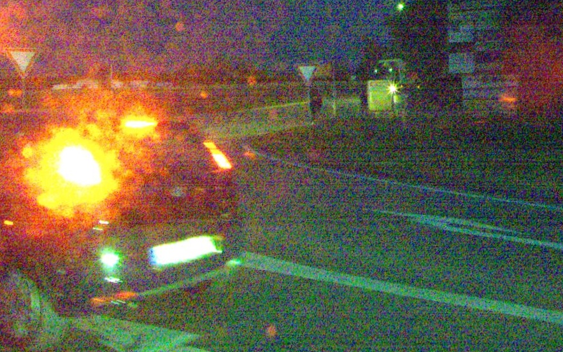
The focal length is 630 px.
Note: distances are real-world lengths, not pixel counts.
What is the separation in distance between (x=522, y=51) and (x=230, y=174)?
18952mm

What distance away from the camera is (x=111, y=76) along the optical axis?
44.1 meters

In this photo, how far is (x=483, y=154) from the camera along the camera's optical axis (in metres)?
15.9

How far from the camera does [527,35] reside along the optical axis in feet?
69.3

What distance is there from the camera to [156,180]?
436 centimetres

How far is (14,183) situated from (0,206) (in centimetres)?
19

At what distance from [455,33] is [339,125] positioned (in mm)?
6694

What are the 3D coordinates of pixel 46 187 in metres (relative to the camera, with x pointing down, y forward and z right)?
(0.06, 4.16, -1.45)

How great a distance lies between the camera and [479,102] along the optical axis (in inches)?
1025

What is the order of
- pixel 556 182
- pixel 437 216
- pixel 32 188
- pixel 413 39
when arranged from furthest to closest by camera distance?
1. pixel 413 39
2. pixel 556 182
3. pixel 437 216
4. pixel 32 188

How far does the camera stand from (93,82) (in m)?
44.9

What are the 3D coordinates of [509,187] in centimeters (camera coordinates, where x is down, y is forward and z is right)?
(21, 1047, 394)

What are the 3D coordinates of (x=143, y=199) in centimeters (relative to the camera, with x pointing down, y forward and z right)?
(14, 423, -87)

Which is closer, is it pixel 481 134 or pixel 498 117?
pixel 481 134

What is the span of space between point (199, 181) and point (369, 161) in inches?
431

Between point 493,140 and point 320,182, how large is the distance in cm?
953

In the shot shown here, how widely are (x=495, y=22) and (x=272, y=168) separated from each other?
15.0 meters

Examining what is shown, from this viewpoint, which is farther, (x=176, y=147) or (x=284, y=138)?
(x=284, y=138)

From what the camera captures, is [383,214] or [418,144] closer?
[383,214]

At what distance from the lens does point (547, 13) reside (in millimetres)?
21201

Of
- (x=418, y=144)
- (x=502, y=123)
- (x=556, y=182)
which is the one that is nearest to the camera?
(x=556, y=182)

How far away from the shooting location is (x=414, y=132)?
70.3 ft

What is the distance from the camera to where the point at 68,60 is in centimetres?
1687
